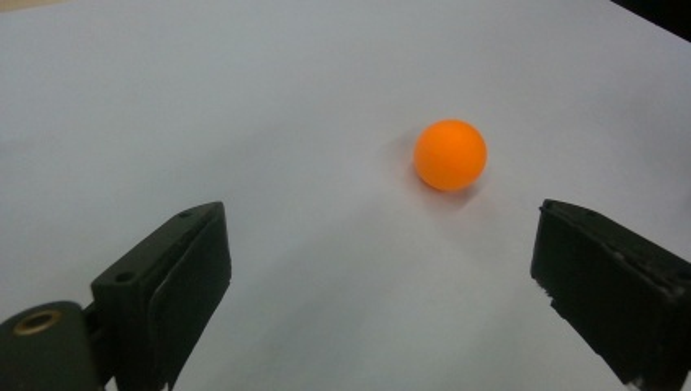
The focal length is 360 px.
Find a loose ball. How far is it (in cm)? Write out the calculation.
Position in the image: (450, 153)
Endpoints: (413, 156), (488, 156)
Apparent size = 488 - 413 = 75 px
True size: about 4.0 cm
Depth = focal length * true size / apparent size = 360 * 4.0 / 75 = 19.2 cm
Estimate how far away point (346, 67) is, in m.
0.263
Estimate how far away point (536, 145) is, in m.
0.246
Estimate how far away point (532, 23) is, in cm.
34.6
